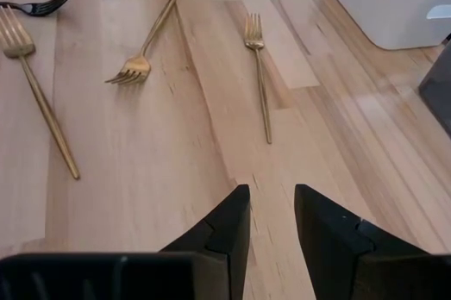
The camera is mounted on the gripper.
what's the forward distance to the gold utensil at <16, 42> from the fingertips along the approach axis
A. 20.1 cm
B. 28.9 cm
A.
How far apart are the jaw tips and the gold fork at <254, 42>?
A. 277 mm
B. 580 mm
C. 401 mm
A.
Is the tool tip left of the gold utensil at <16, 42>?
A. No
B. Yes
A.
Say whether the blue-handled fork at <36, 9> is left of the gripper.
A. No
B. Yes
B.
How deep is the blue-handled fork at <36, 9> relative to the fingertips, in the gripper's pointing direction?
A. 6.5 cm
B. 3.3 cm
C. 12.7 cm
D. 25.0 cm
D.
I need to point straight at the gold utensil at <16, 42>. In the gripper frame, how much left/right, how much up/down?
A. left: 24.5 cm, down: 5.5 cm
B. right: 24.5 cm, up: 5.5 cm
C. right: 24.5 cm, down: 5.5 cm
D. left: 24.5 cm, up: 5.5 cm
D.
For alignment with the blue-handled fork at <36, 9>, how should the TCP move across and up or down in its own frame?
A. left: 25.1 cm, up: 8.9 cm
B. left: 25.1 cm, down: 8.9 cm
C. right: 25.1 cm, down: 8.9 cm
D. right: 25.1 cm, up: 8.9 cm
A.
